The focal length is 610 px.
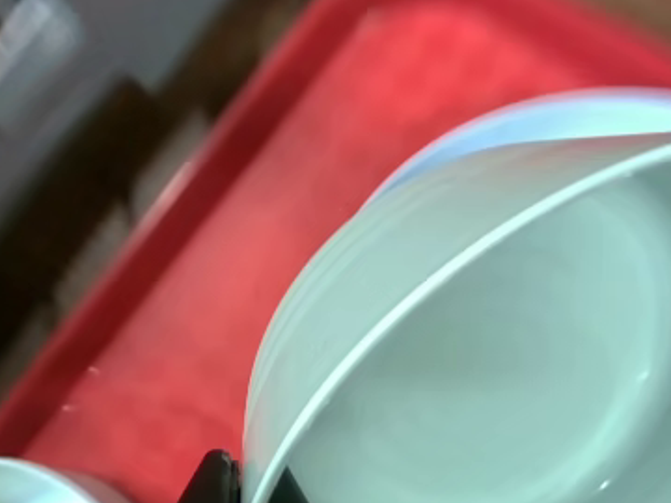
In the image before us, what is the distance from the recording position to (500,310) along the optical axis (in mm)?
136

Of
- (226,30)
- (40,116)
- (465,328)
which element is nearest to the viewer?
(465,328)

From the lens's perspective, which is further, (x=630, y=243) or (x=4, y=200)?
(x=4, y=200)

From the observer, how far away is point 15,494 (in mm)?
210

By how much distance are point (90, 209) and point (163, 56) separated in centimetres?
7.2

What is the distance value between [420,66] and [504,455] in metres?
0.16

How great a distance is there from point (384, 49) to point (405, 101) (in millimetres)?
24

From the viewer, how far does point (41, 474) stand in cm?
18.6

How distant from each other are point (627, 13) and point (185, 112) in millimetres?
177

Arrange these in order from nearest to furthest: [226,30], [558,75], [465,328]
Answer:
1. [465,328]
2. [558,75]
3. [226,30]

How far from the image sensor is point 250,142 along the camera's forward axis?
0.25 meters

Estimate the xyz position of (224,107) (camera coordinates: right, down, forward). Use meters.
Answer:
(-0.048, -0.062, 0.255)

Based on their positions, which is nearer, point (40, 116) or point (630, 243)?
point (630, 243)

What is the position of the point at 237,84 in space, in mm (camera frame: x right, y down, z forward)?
(-42, -71, 256)

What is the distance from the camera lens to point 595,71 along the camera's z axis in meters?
0.23

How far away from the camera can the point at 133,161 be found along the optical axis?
253 millimetres

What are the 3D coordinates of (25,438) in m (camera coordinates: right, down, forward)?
(-0.129, 0.078, 0.234)

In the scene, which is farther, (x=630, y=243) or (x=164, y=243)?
(x=164, y=243)

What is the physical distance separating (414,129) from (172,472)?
0.538ft

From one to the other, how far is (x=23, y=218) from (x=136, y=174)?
0.185ft

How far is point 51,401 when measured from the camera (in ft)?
0.77

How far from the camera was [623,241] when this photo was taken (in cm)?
13.8

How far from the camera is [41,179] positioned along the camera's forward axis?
0.769 ft
